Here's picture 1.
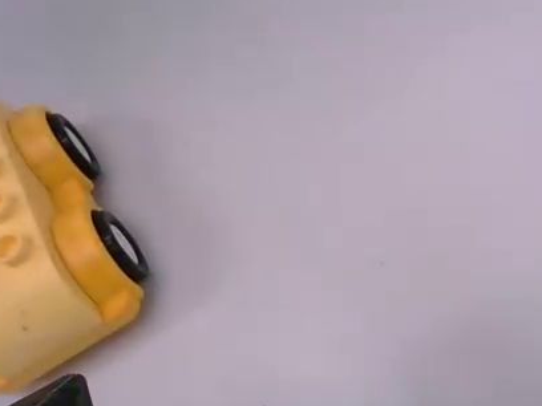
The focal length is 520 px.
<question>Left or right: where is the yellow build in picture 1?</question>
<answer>left</answer>
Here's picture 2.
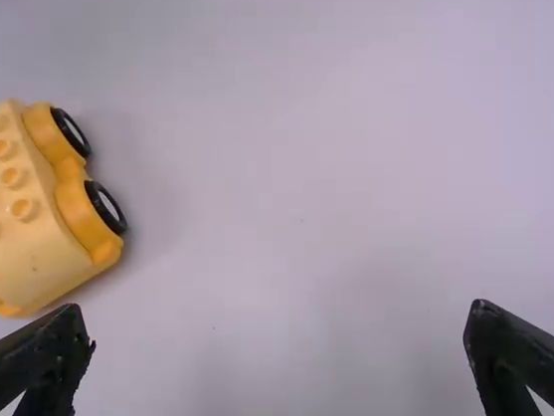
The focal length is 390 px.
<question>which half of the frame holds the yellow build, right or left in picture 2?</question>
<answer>left</answer>
